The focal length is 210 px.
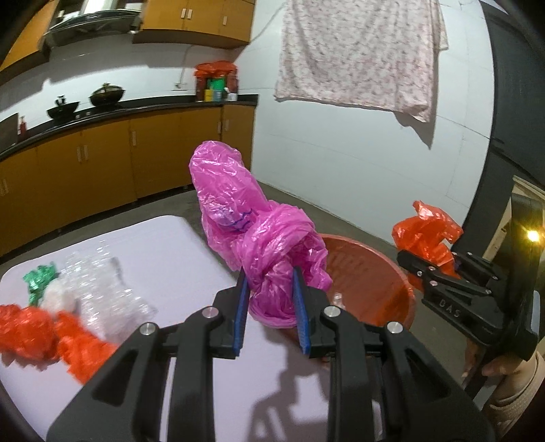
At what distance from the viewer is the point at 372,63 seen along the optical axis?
3.064 ft

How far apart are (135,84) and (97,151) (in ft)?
2.78

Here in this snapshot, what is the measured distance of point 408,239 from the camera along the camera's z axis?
0.17 m

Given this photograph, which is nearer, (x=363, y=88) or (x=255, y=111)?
(x=363, y=88)

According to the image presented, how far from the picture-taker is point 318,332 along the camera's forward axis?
68 millimetres

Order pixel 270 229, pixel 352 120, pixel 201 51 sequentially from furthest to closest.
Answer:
pixel 201 51 → pixel 352 120 → pixel 270 229

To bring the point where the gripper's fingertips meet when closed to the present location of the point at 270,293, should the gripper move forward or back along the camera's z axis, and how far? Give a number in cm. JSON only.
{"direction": "back", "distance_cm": 1.8}

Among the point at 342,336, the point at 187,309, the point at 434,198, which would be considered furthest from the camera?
the point at 434,198

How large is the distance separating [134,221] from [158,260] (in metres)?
1.24

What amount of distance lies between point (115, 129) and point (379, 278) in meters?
1.62

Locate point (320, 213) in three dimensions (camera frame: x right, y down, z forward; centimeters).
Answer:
(37.9, -7.1, 161.1)

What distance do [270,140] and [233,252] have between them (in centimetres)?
184.1

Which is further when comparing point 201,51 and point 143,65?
point 201,51

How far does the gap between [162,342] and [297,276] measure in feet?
0.23

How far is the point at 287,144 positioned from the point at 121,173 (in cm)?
135.1

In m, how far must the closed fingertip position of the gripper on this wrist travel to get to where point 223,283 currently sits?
0.18

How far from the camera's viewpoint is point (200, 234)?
4.013ft

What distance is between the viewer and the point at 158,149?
1342mm

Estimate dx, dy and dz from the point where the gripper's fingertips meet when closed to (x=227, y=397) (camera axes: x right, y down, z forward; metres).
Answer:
(-0.044, 0.142, 0.021)

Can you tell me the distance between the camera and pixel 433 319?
74.5 centimetres

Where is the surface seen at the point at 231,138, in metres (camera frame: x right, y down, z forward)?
(-0.363, -0.755, 1.770)

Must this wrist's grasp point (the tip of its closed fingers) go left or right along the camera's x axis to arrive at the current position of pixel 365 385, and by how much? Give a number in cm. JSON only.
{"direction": "right", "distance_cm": 2.6}

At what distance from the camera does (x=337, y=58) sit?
3.570ft

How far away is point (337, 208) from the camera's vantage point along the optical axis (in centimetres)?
154.4

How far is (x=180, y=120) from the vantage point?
1.36 meters

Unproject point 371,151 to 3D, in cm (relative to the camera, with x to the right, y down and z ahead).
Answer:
(65.2, -46.1, 120.7)
